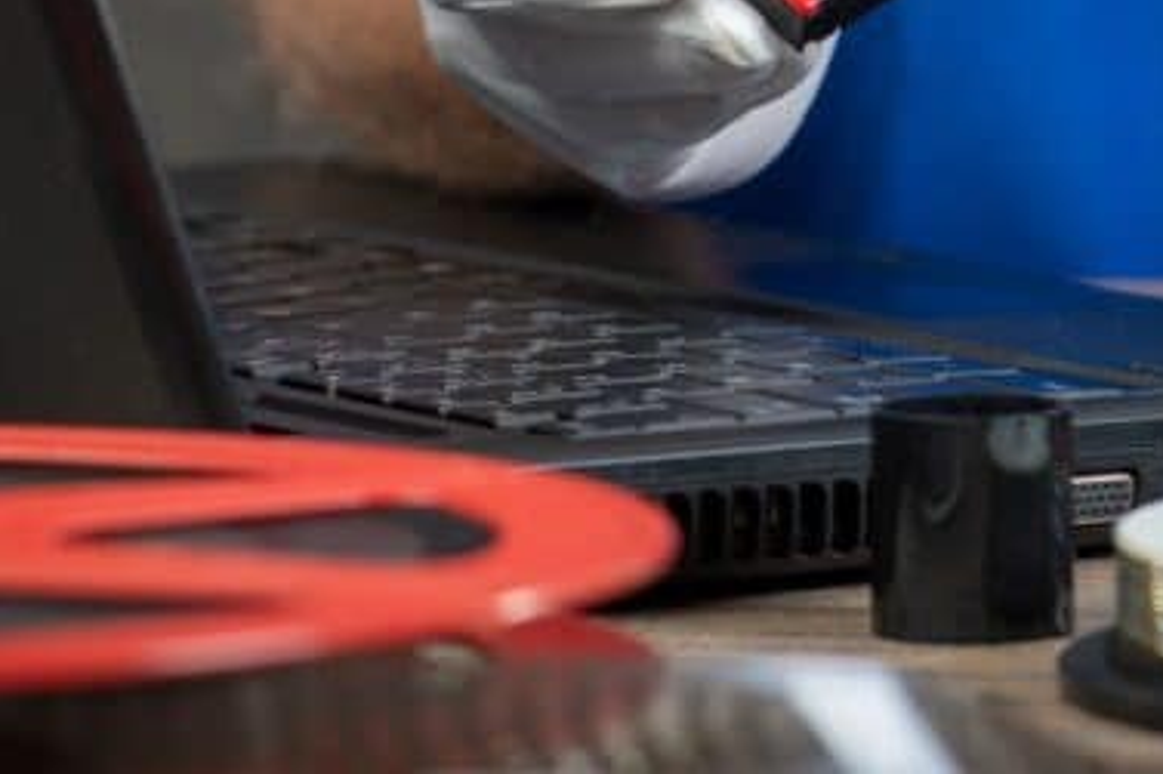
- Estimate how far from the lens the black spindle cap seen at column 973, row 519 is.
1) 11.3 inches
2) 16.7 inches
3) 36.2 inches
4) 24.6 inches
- 3)
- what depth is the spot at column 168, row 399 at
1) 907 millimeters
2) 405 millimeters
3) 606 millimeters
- 1)
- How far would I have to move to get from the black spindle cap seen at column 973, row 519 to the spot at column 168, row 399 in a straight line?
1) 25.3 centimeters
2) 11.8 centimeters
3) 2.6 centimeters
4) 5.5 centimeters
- 2)
